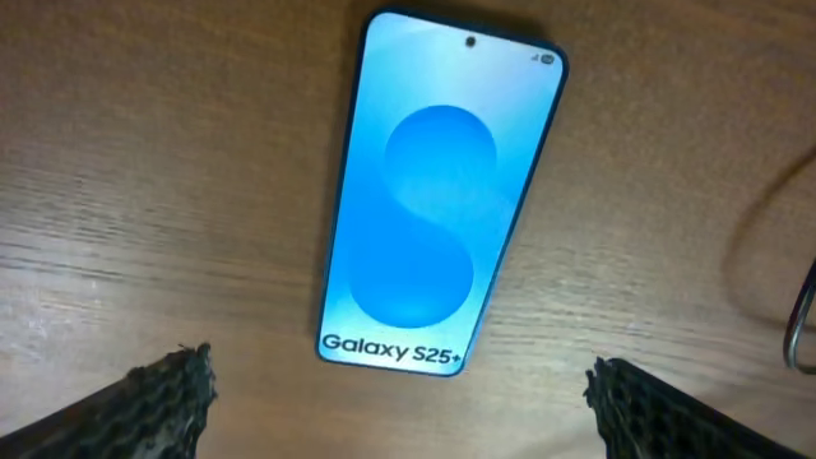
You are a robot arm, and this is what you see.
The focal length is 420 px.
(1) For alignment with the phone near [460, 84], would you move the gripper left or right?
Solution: right
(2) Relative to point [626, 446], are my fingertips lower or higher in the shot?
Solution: higher
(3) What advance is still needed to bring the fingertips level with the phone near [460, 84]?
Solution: roughly 8.6 cm
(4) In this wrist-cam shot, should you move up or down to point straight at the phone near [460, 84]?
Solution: up
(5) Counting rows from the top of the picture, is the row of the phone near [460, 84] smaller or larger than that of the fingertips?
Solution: smaller
